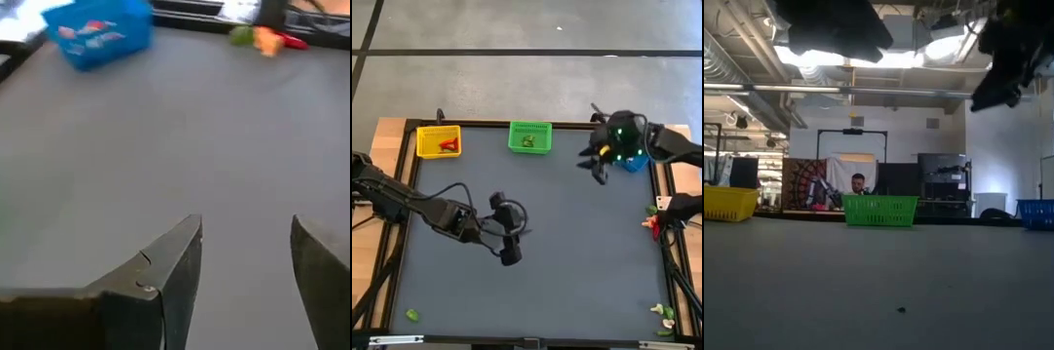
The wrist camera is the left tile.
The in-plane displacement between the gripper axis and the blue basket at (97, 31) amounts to 18.2 cm left and 10.0 cm up.
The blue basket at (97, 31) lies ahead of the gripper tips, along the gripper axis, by 39.5 cm.
